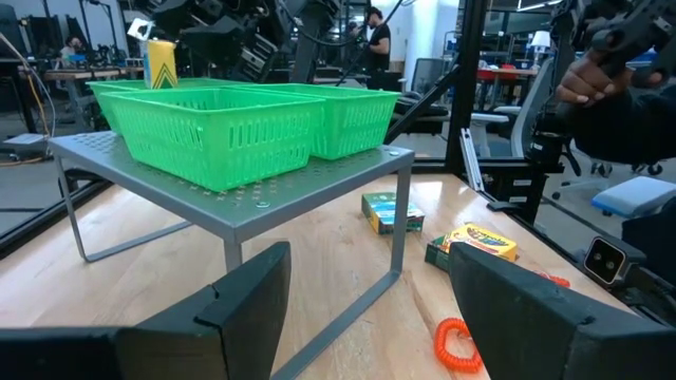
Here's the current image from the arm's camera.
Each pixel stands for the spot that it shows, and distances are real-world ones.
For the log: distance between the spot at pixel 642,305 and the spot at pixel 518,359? About 16.4 in, straight-line.
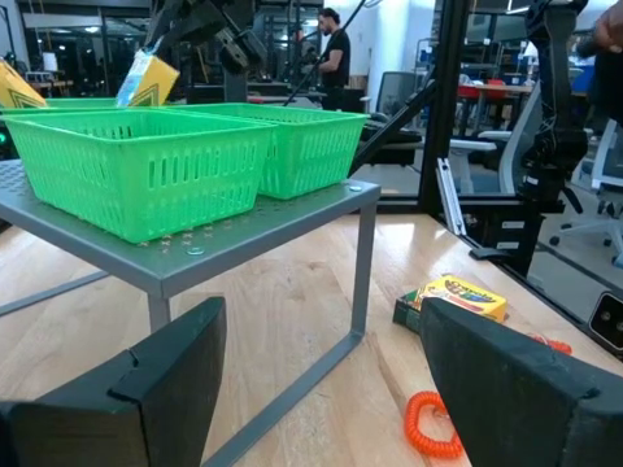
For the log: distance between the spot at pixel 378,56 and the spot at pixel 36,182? About 159.0 in, straight-line.
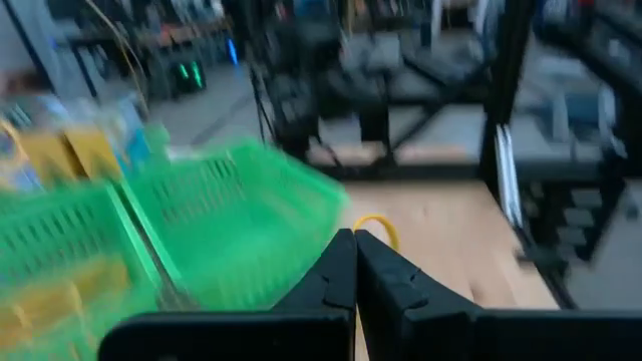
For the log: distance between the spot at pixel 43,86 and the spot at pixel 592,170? About 237.6 in, straight-line.
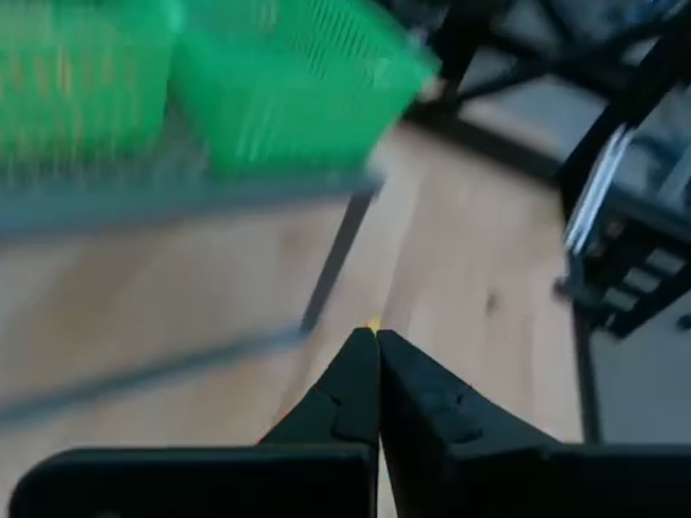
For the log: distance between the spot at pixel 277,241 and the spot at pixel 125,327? About 5.9 in, straight-line.
